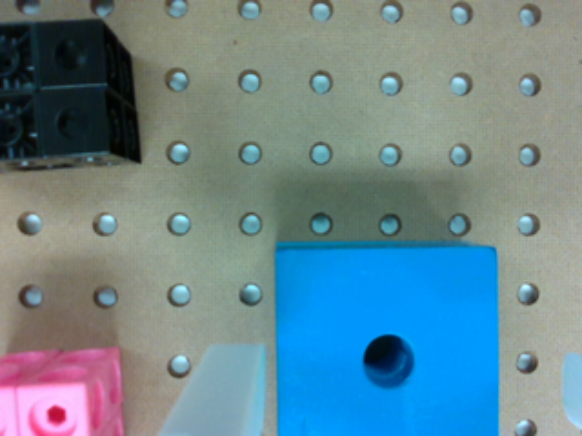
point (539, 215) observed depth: 7.8 inches.
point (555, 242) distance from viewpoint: 7.8 inches.
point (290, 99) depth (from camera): 7.6 inches.
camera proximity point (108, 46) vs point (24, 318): Point (108, 46).
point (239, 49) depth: 7.5 inches.
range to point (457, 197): 7.7 inches.
